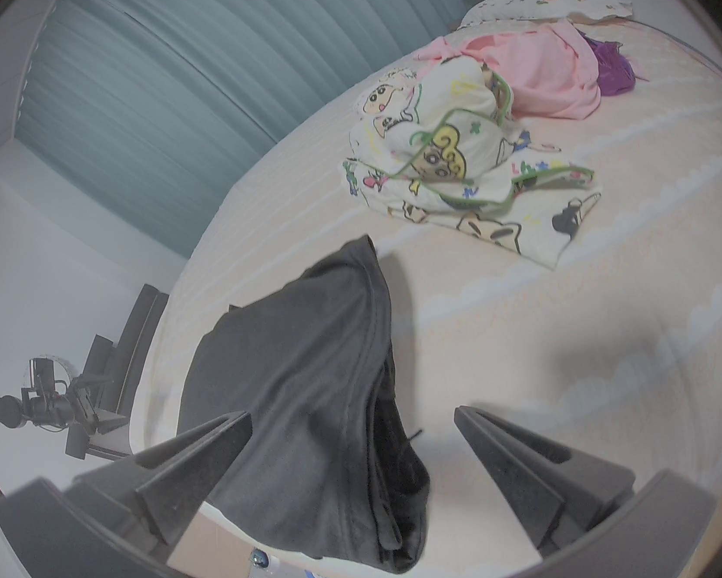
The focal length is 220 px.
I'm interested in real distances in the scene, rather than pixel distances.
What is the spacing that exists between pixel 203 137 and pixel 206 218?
732mm

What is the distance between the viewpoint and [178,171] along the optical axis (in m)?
1.331

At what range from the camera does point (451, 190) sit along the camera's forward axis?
0.471 ft

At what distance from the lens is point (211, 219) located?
174.1 centimetres

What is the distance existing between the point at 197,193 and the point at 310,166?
5.655ft

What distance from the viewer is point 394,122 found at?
15.4 centimetres

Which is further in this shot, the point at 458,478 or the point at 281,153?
the point at 281,153

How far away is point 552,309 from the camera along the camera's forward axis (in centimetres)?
9.9

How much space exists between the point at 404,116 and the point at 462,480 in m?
0.236

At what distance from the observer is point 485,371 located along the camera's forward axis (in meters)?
0.104

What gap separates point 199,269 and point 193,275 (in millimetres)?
41

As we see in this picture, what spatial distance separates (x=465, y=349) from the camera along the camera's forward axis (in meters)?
0.117

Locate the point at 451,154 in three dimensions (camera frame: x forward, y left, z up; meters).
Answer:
(0.125, -0.057, 0.084)

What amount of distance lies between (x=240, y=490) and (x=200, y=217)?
2232 mm

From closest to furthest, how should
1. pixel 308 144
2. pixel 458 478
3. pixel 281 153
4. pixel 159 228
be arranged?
pixel 458 478
pixel 308 144
pixel 281 153
pixel 159 228

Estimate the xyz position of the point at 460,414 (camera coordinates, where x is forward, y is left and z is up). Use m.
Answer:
(0.085, -0.044, -0.053)

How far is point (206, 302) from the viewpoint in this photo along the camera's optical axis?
0.405 meters

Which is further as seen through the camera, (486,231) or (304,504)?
(486,231)

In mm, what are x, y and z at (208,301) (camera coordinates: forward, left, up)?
(398, 309, -22)

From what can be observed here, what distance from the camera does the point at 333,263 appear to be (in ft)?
0.560

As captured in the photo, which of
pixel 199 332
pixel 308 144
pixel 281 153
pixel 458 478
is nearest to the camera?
pixel 458 478

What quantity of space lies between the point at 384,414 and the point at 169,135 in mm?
2064
